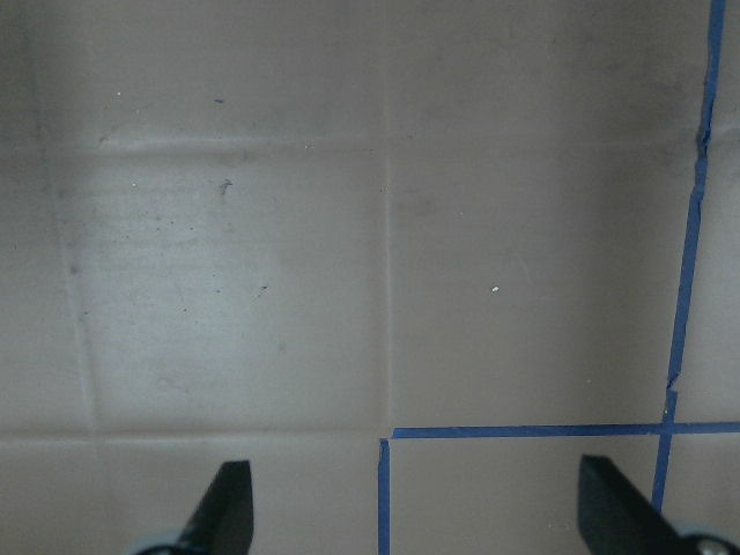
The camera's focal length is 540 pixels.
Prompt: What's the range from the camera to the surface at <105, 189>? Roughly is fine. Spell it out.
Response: Thirty-nine centimetres

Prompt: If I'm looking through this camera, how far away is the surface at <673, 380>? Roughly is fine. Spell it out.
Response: Forty-three centimetres

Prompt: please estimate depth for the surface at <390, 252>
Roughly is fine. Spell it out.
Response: Forty centimetres

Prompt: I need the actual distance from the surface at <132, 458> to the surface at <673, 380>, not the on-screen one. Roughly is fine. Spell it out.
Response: Forty-four centimetres

